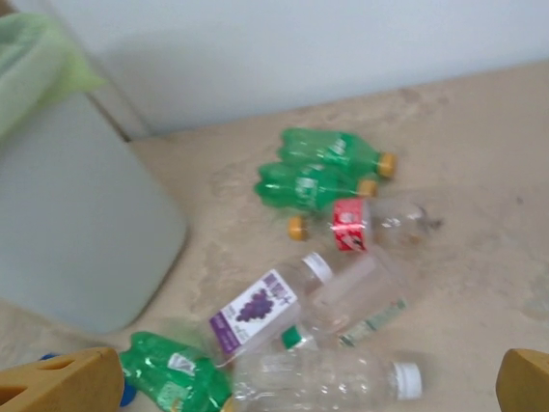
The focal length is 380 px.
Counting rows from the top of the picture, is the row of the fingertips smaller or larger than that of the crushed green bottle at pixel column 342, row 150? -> Larger.
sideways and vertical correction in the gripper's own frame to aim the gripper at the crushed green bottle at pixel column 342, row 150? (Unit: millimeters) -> Right: 40 millimeters, then down: 57 millimeters.
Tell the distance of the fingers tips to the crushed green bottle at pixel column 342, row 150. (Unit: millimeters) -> ~423 millimeters.
